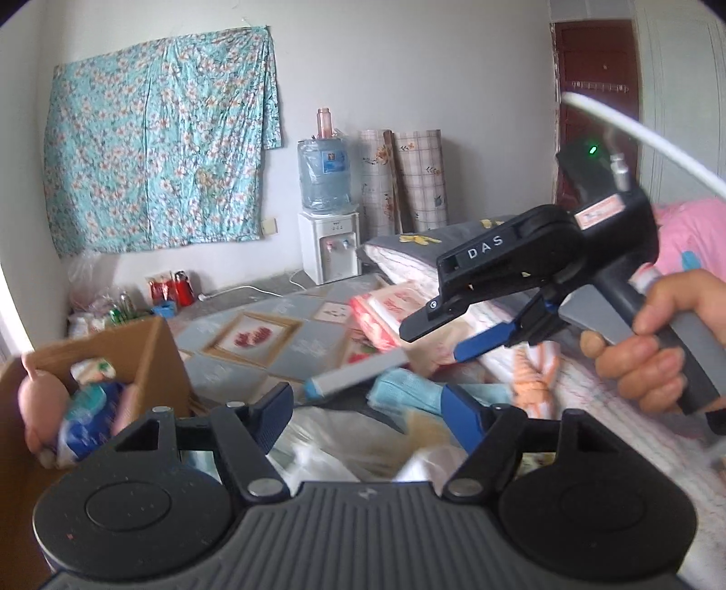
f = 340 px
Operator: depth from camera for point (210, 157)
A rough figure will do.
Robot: 1.5m.
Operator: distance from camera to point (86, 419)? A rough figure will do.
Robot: 0.3m.
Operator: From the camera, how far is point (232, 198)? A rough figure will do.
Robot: 1.6m.
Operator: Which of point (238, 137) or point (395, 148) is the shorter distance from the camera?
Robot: Point (238, 137).
